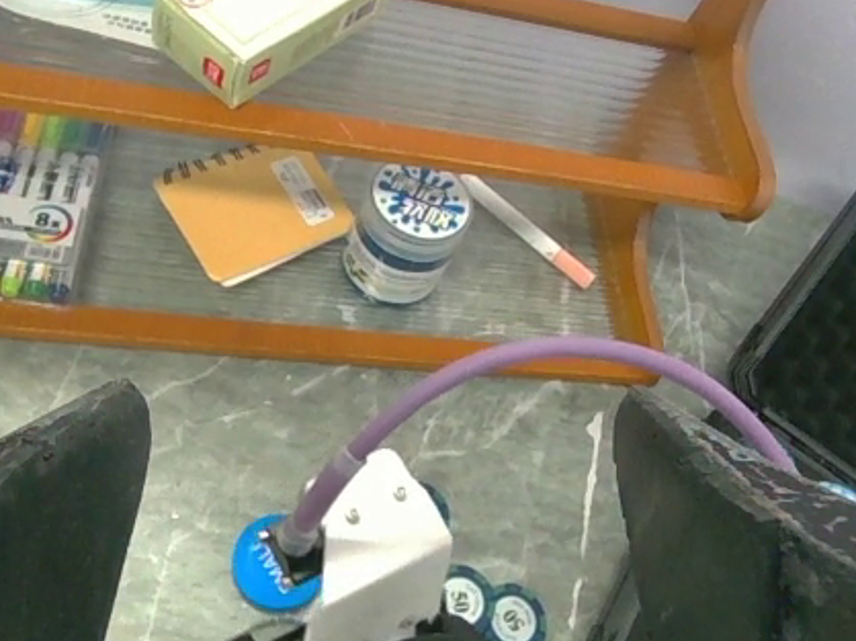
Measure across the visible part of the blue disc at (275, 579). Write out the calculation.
Real size ≈ 4.9 cm
Endpoints: (246, 527), (293, 609)
Apparent size = √((293 - 246)² + (609 - 527)²) = 95 px
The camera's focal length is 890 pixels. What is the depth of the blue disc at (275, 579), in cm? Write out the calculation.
Depth = focal length · real size / apparent size = 890 · 4.9 / 95 = 45.9 cm
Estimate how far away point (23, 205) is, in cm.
49.6
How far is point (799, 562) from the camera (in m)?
0.078
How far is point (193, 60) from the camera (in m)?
0.405
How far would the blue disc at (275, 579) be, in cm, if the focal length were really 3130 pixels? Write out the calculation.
Depth = focal length · real size / apparent size = 3130 · 4.9 / 95 = 161.4 cm
